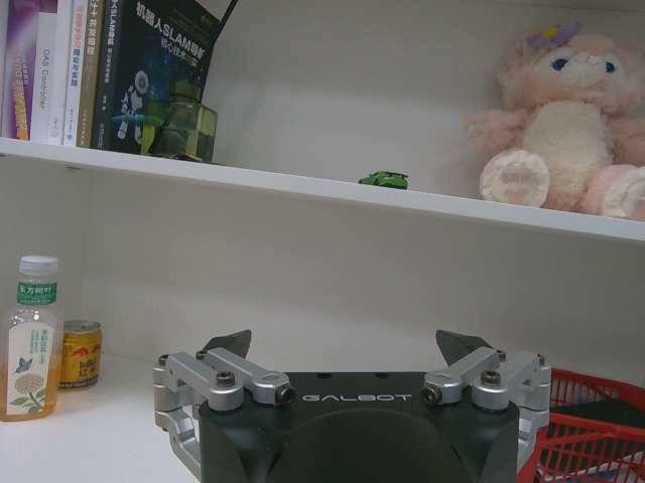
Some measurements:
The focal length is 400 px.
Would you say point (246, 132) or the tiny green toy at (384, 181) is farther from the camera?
Point (246, 132).

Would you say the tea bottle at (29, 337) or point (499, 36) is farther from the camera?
Point (499, 36).

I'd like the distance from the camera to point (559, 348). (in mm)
Its depth is about 623 millimeters.

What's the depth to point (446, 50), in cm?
Maybe 61.1 centimeters.

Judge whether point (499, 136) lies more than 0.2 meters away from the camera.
yes

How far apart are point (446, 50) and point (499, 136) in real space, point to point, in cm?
About 19.1 centimeters.

